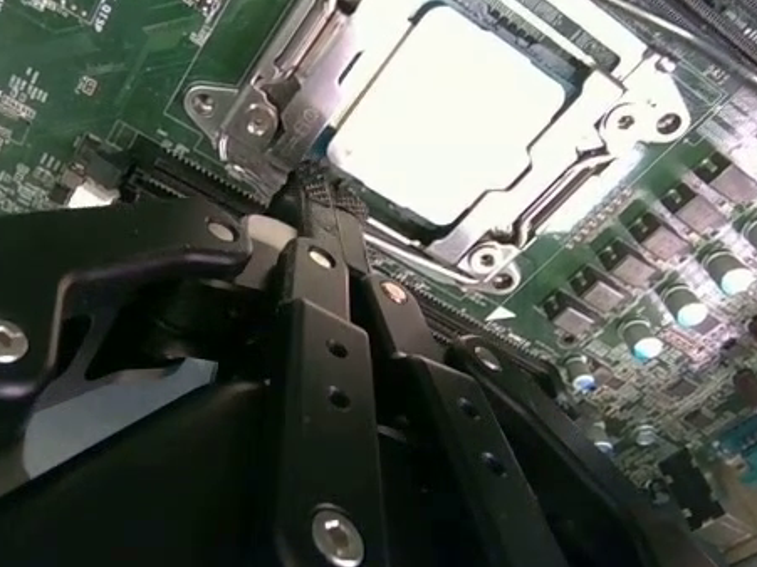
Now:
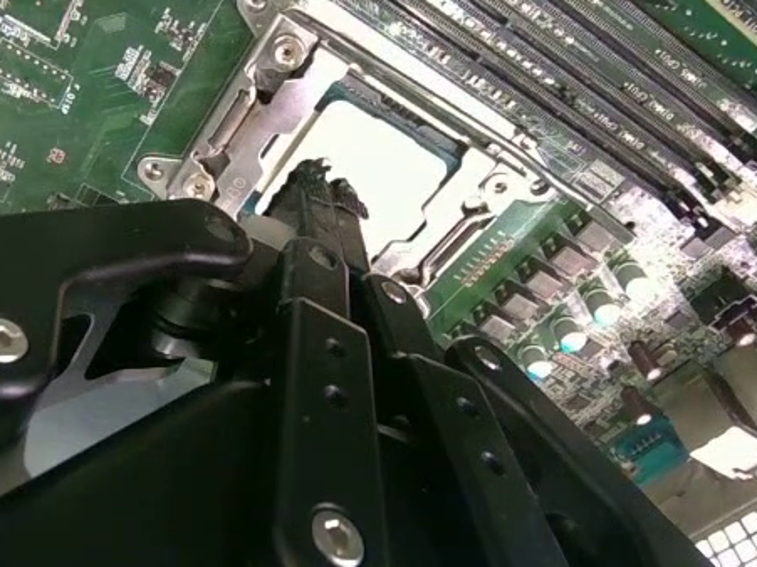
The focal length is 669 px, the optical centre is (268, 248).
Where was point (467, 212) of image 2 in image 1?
[580, 154]
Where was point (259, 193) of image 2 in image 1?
[333, 129]
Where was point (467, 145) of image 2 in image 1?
[590, 67]
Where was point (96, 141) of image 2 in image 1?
[135, 67]
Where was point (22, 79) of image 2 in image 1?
out of view
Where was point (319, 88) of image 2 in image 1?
out of view
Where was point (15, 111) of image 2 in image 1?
[38, 28]
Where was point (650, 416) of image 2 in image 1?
out of view
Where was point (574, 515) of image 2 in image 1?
on the gripper
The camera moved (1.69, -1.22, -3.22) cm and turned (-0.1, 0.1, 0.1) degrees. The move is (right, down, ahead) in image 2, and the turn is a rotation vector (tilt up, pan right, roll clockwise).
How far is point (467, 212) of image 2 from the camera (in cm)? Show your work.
In image 1: (580, 154)
Lens distortion: small
Corrected for the turn = (580, 154) rotated by (0.1, -0.1, -0.1) degrees = (578, 152)
Parallax in x = 578 − 467 = 111 px
Pixels from centre = 578 − 268 = 310 px
Depth = (focal length × move right − pixels from centre × move ahead) / parallax = (669 × 1.69 − 310 × (-3.22)) / 111 = (1130.61 − (-998.2)) / 111 = 2128.81 / 111 = 19.2 cm
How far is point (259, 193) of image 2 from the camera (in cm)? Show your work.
In image 1: (333, 129)
Lens distortion: small
Corrected for the turn = (333, 129) rotated by (0.1, -0.1, -0.1) degrees = (332, 128)
Parallax in x = 332 − 259 = 73 px
Pixels from centre = 332 − 268 = 64 px
Depth = (focal length × move right − pixels from centre × move ahead) / parallax = (669 × 1.69 − 64 × (-3.22)) / 73 = (1130.61 − (-206.08)) / 73 = 1336.69 / 73 = 18.3 cm
